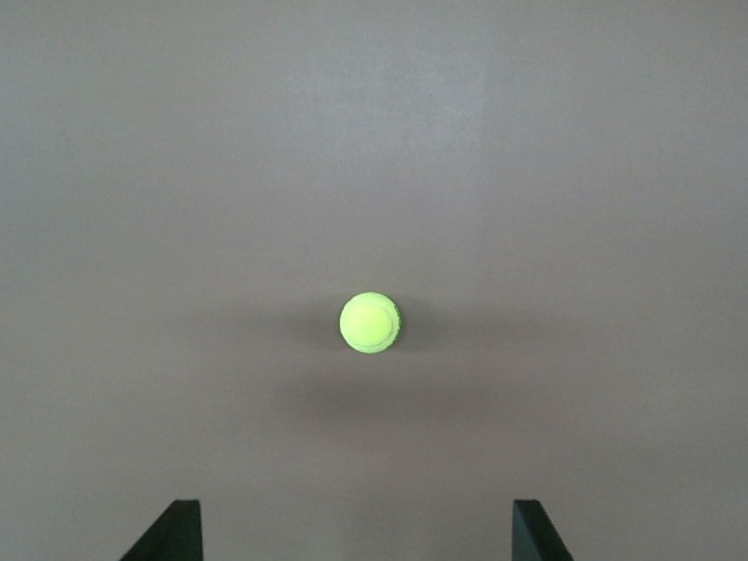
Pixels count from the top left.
Query: Set the gripper width for the yellow-green tennis ball near (370, 315): how wide is it? Tell me briefly.
Result: The yellow-green tennis ball near (370, 315) is approximately 6.3 centimetres in width.
Query: The yellow-green tennis ball near (370, 315) is how far from the camera? Tell me briefly.
Result: The camera sees the yellow-green tennis ball near (370, 315) at a depth of 56.2 centimetres.
